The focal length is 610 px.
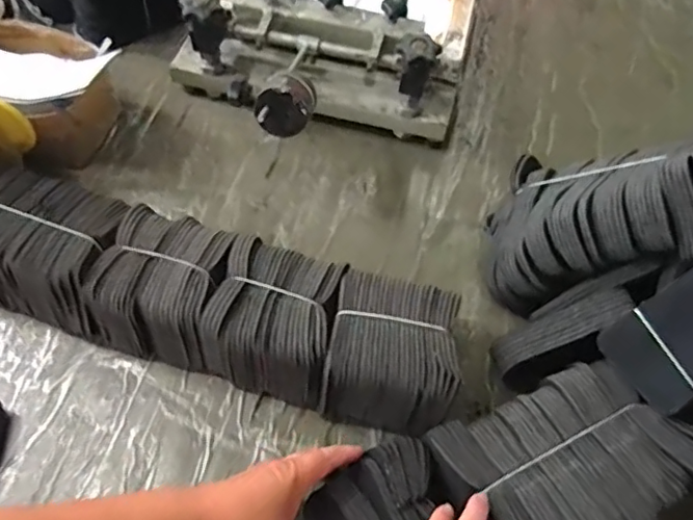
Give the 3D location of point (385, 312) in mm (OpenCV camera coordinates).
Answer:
(37, 50, 575)

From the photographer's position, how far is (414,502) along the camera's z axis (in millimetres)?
486

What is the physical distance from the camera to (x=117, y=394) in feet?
1.96

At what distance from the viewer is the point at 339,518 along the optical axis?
485 mm

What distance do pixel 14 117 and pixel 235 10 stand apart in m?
0.29

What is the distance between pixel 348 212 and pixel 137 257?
10.12 inches

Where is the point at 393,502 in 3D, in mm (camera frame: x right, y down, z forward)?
(38, 196, 491)

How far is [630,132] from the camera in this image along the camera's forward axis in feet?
2.63

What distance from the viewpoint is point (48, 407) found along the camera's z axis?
58.9 cm

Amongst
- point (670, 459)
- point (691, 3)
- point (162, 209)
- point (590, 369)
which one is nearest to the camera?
point (670, 459)

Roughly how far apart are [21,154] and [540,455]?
24.51 inches

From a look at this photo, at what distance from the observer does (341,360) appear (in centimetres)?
53.5

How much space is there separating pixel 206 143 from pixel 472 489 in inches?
20.65

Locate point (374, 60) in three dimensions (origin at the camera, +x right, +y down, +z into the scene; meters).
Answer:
(0.033, -0.237, 0.724)

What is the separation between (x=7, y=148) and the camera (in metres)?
0.67

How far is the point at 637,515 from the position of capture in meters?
0.48

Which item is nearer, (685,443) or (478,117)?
(685,443)

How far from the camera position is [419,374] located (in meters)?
0.53

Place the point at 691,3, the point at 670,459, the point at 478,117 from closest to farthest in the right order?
the point at 670,459, the point at 478,117, the point at 691,3

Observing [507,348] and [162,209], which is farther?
[162,209]

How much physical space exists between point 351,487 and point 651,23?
826 mm

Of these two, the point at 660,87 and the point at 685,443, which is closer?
the point at 685,443

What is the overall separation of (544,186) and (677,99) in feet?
1.11
